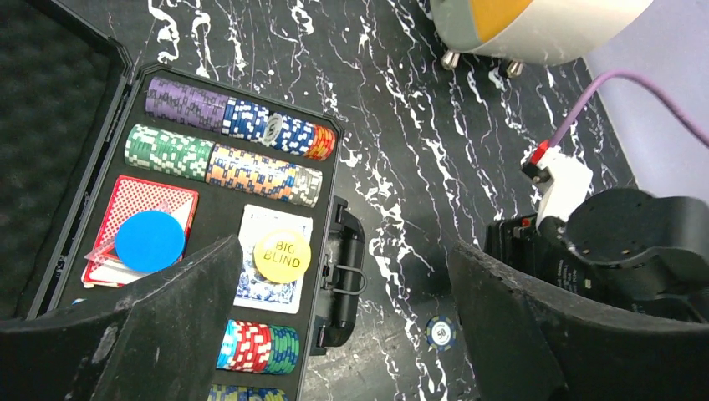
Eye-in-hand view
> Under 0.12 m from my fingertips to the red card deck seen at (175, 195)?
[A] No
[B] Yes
A
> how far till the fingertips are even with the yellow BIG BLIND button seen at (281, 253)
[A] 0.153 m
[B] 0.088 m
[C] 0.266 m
B
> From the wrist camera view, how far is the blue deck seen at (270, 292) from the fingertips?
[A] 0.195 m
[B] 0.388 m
A
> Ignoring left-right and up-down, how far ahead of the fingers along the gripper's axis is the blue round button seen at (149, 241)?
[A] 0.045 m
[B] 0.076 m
B
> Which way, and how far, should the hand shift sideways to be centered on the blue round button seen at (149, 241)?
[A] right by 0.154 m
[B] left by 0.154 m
B
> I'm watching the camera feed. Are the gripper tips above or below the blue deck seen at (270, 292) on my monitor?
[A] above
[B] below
A
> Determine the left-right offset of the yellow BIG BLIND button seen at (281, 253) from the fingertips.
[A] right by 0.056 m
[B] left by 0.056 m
B
